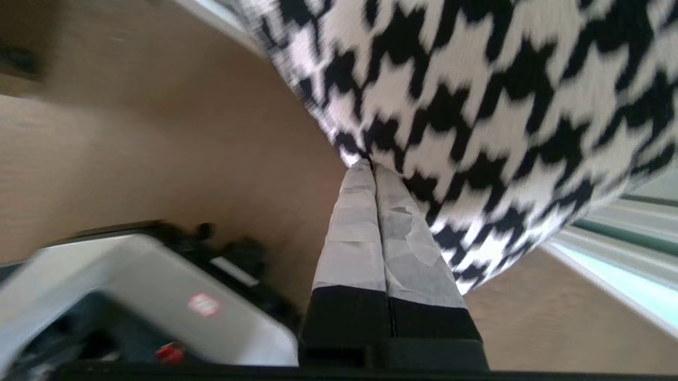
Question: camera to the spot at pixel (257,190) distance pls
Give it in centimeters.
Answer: around 69.1 centimeters

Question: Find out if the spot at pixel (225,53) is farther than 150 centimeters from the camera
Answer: nope

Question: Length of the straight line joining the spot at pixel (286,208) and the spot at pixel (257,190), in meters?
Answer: around 0.069 meters

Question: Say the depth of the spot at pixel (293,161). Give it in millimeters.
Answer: around 680 millimeters

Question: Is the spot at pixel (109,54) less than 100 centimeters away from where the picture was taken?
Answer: yep

